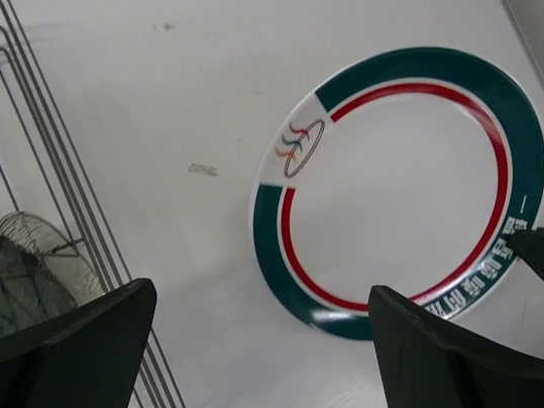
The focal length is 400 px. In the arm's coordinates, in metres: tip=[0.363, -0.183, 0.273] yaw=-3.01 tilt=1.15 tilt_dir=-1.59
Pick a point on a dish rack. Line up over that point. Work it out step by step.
Dish rack: at (16, 162)
Where the gripper would land: (185, 323)
Offset right in the image ≈ -0.163 m
Offset up in the image ≈ 0.142 m
Image right, in the arm's axes = (cos(yaw), sin(yaw)) = (cos(-3.01), sin(-3.01)) = (-0.991, -0.131)
Image up, in the arm's axes = (-sin(yaw), cos(yaw)) = (0.131, -0.991)
Move = offset right × image right + offset up × image up = -0.163 × (-0.991, -0.131) + 0.142 × (0.131, -0.991) = (0.180, -0.119) m
Target = tip + move = (0.363, -0.183) + (0.180, -0.119) = (0.543, -0.302) m
Length of the move = √(0.180² + (-0.119)²) = 0.216 m
Lined up to begin with (within 0.02 m)? 0.216 ≥ 0.02, so no
